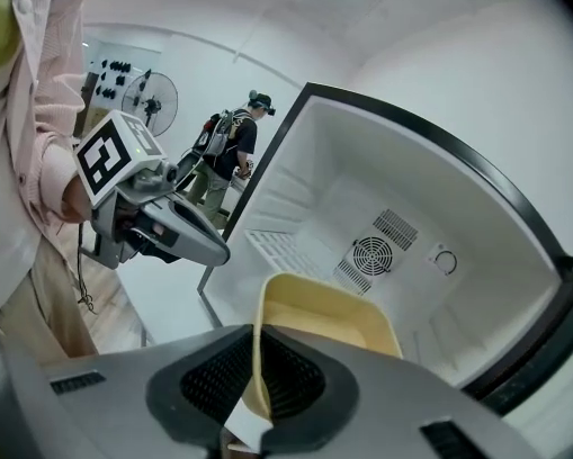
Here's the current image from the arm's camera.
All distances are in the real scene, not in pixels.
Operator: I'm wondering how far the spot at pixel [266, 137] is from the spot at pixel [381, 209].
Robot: Approx. 220.8 cm
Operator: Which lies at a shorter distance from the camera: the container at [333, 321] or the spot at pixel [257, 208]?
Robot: The container at [333, 321]
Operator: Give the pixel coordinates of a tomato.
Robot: This photo doesn't show any tomato.
